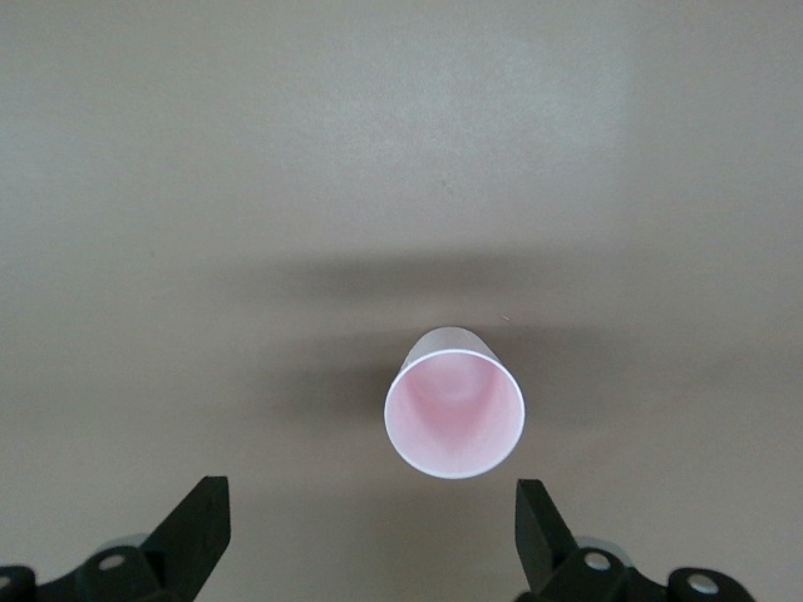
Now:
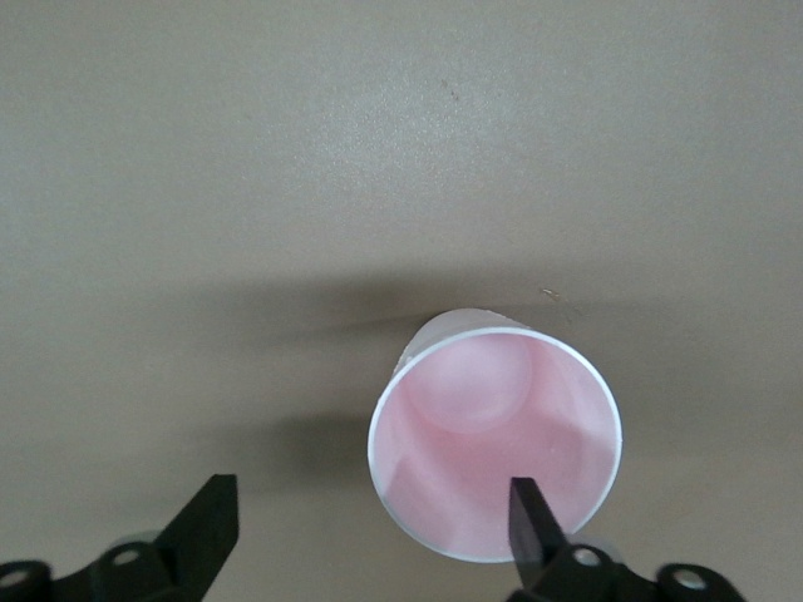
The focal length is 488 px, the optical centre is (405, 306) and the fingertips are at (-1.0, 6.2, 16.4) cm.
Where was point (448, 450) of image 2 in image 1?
[432, 414]
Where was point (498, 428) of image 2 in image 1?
[465, 404]
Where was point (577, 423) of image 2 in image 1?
[508, 413]
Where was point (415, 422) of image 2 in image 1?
[413, 397]
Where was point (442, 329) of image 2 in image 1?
[434, 344]
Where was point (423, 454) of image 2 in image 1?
[417, 416]
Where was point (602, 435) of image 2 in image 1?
[517, 422]
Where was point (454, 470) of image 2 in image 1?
[433, 425]
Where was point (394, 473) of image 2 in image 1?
[399, 427]
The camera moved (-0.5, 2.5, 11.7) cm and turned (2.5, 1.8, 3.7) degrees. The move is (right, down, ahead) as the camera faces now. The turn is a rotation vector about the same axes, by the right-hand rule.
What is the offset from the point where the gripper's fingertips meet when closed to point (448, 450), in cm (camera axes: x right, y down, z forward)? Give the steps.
Same point in image 1: (432, 414)
Lens distortion: small
Without the rotation = (432, 414) rotated by (-2.5, -1.8, -3.7) degrees = (425, 435)
Parallax in x = 425 − 448 = -23 px
Pixels from centre = 425 − 405 = 20 px
Depth = (focal length × move right − pixels from centre × move ahead) ÷ parallax = (488 × (-0.5) − 20 × 11.7) ÷ (-23) = (-244 − 234) ÷ (-23) = -478 ÷ (-23) = 20.8 cm
Right of the camera = (x − centre x) × depth ÷ focal length = (448 − 405) × 20.8 ÷ 488 = 1.8 cm
Down from the camera = (y − centre y) × depth ÷ focal length = (450 − 306) × 20.8 ÷ 488 = 6.1 cm
Offset = (right, down, depth) − fingertips = (1.8, 6.1, 20.8) − (-1.0, 6.2, 16.4) = (2.8, -0.1, 4.4) cm
If I closed now, would that point be between the fingertips? no
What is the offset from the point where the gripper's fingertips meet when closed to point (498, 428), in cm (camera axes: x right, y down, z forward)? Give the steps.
Same point in image 1: (465, 404)
Lens distortion: small
Without the rotation = (465, 404) rotated by (-2.5, -1.8, -3.7) degrees = (457, 422)
Parallax in x = 457 − 498 = -41 px
Pixels from centre = 457 − 405 = 52 px
Depth = (focal length × move right − pixels from centre × move ahead) ÷ parallax = (488 × (-0.5) − 52 × 11.7) ÷ (-41) = (-244 − 608.4) ÷ (-41) = -852.4 ÷ (-41) = 20.8 cm
Right of the camera = (x − centre x) × depth ÷ focal length = (498 − 405) × 20.8 ÷ 488 = 4.0 cm
Down from the camera = (y − centre y) × depth ÷ focal length = (428 − 306) × 20.8 ÷ 488 = 5.2 cm
Offset = (right, down, depth) − fingertips = (4.0, 5.2, 20.8) − (-1.0, 6.2, 16.4) = (5.0, -1.0, 4.4) cm
If I closed now, would that point be between the fingertips? no
